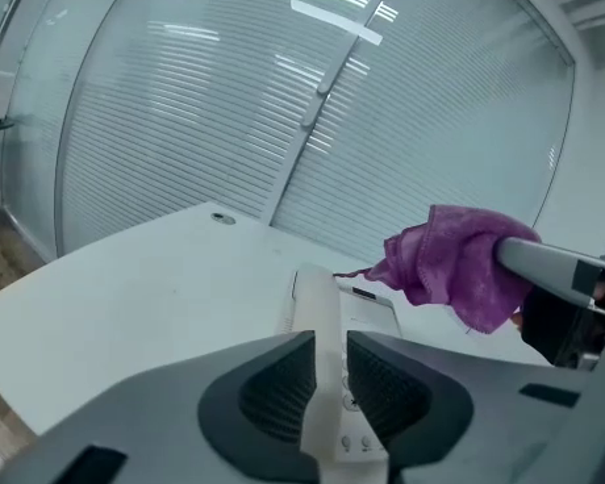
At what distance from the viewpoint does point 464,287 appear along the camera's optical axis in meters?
0.123

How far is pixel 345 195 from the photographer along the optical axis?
0.609m

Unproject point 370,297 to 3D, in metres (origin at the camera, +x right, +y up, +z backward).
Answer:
(0.098, -0.084, -0.277)

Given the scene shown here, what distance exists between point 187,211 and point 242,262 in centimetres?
23.9

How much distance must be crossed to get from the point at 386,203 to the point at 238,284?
0.514 metres

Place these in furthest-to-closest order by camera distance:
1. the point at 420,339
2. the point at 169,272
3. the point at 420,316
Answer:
the point at 420,316, the point at 420,339, the point at 169,272

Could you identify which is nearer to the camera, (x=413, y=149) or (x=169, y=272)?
(x=169, y=272)

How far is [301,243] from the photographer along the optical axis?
0.600 meters

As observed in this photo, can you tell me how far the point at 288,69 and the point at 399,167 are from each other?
45.7cm

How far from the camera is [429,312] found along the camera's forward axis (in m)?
0.457

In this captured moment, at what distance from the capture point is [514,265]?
0.291 ft

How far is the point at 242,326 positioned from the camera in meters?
0.236

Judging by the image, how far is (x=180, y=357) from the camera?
6.57 inches

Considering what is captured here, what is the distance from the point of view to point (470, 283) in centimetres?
11.9

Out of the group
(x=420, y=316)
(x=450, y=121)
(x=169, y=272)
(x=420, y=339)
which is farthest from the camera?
(x=450, y=121)

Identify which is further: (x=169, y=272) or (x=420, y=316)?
(x=420, y=316)

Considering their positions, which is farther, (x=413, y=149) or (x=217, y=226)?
(x=413, y=149)

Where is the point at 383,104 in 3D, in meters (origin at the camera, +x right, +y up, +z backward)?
(0.234, 0.425, -0.497)

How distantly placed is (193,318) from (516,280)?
31.3cm

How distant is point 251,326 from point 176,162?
60.5 cm

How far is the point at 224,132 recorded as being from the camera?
548mm

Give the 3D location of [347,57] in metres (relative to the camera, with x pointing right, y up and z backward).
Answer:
(0.113, 0.556, -0.450)

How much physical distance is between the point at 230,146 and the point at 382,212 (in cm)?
52.2
